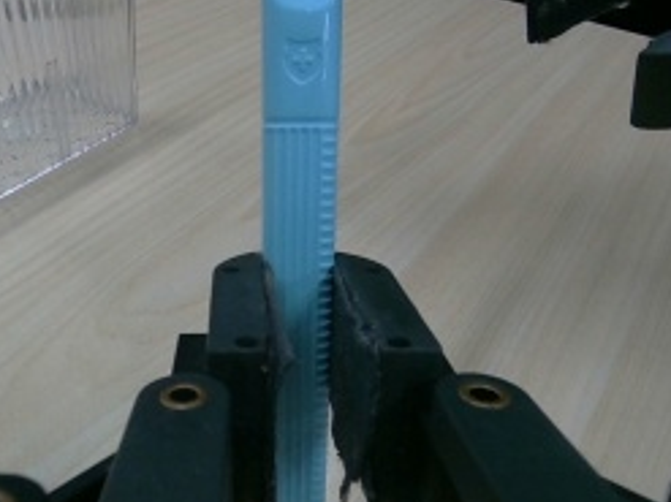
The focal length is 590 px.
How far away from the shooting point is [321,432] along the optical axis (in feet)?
0.305

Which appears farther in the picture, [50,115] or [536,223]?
[536,223]

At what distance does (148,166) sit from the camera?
0.275 metres

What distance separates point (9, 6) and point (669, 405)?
273 millimetres

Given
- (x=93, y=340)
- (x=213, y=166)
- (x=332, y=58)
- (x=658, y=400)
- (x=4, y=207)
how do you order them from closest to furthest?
(x=332, y=58) < (x=93, y=340) < (x=658, y=400) < (x=4, y=207) < (x=213, y=166)

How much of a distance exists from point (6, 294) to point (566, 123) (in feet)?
1.024

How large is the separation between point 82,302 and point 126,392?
0.044 m

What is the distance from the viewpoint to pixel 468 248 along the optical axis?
0.865 ft

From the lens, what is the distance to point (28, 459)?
16.0 cm

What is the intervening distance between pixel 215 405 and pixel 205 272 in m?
0.172

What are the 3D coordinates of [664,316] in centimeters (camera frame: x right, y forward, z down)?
(12.7, 25.0, 2.6)

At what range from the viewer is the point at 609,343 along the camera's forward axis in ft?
0.768

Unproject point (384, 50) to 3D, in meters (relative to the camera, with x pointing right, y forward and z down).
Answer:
(0.031, 0.408, -0.136)

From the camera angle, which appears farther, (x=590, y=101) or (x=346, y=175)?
(x=590, y=101)

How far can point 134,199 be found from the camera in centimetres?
25.5

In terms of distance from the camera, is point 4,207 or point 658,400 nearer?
point 658,400

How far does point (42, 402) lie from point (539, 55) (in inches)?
15.41

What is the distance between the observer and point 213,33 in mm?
397

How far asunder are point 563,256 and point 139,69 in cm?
25.6

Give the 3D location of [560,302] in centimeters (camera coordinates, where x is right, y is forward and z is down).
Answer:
(8.7, 24.7, 2.0)

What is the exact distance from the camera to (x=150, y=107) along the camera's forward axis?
31.7 cm

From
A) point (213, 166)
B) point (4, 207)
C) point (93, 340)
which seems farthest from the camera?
point (213, 166)

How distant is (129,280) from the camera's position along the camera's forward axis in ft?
0.718
